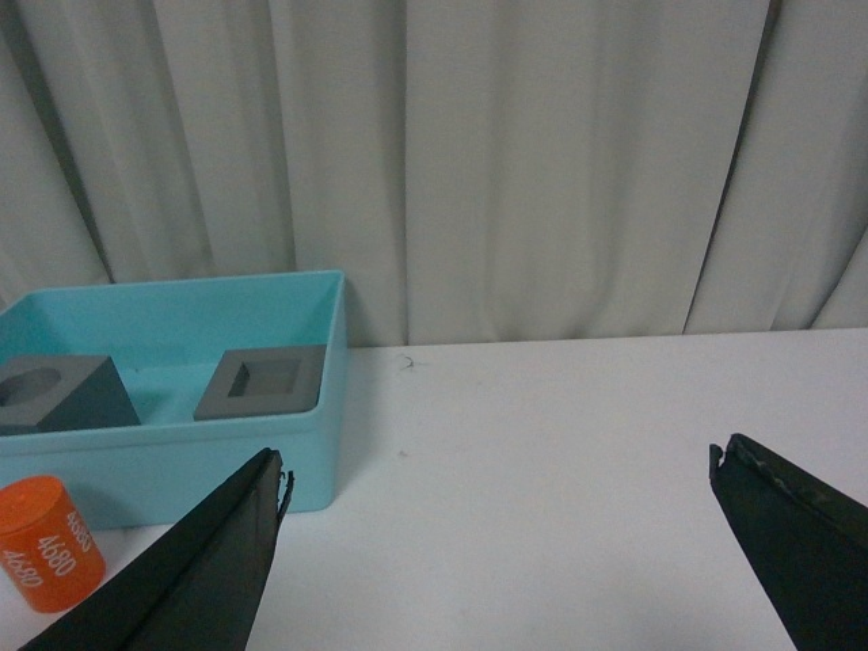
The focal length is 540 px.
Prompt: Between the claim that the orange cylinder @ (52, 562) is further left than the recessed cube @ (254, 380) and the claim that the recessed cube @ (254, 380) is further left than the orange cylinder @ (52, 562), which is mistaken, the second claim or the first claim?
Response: The second claim

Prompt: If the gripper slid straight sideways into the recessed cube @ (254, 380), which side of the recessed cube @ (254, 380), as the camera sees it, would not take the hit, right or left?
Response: Left

